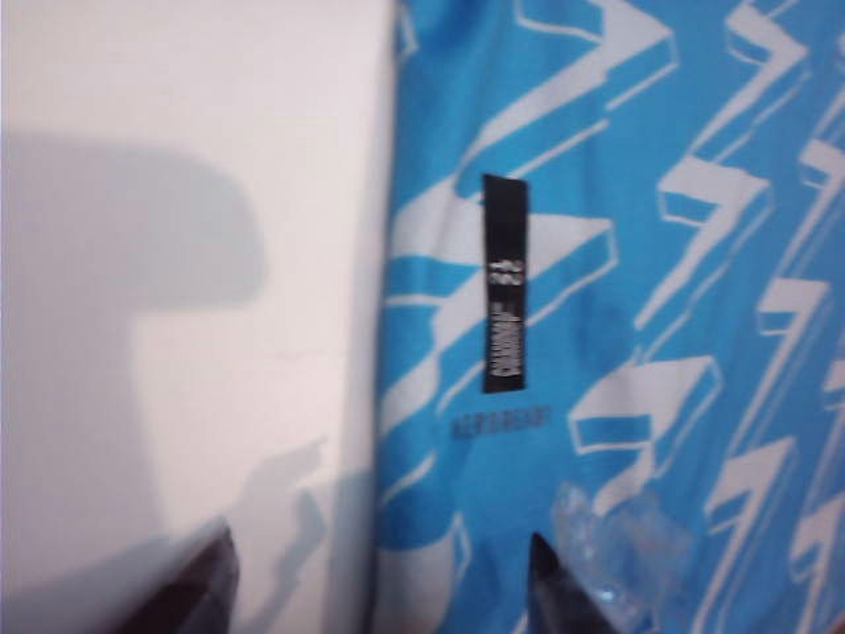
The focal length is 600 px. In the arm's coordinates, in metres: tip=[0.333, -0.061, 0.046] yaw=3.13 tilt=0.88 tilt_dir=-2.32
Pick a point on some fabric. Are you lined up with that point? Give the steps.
Fabric: at (670, 131)
Going straight down, the gripper lands at: (295, 523)
Gap right in the picture ≈ 0.127 m
Gap up in the picture ≈ 0.113 m
Picture right, in the arm's axes = (cos(yaw), sin(yaw)) = (cos(3.13), sin(3.13)) = (-1.000, 0.012)
Picture up, in the arm's axes = (-sin(yaw), cos(yaw)) = (-0.012, -1.000)
Move = gap right × picture right + gap up × picture up = 0.127 × (-1.000, 0.012) + 0.113 × (-0.012, -1.000) = (-0.128, -0.111) m
New position = tip + move = (0.333, -0.061) + (-0.128, -0.111) = (0.205, -0.172) m
Distance to move = √((-0.128)² + (-0.111)²) = 0.169 m
Lined up (within 0.02 m)? 0.169 ≥ 0.02, so no
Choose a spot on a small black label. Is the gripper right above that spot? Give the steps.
Small black label: at (506, 194)
Going straight down, the gripper lands at: (295, 523)
Gap right in the picture ≈ 0.051 m
Gap up in the picture ≈ 0.076 m
Picture right, in the arm's axes = (cos(yaw), sin(yaw)) = (cos(3.13), sin(3.13)) = (-1.000, 0.012)
Picture up, in the arm's axes = (-sin(yaw), cos(yaw)) = (-0.012, -1.000)
Move = gap right × picture right + gap up × picture up = 0.051 × (-1.000, 0.012) + 0.076 × (-0.012, -1.000) = (-0.052, -0.075) m
New position = tip + move = (0.333, -0.061) + (-0.052, -0.075) = (0.281, -0.136) m
Distance to move = √((-0.052)² + (-0.075)²) = 0.091 m
Lined up (within 0.02 m)? 0.091 ≥ 0.02, so no
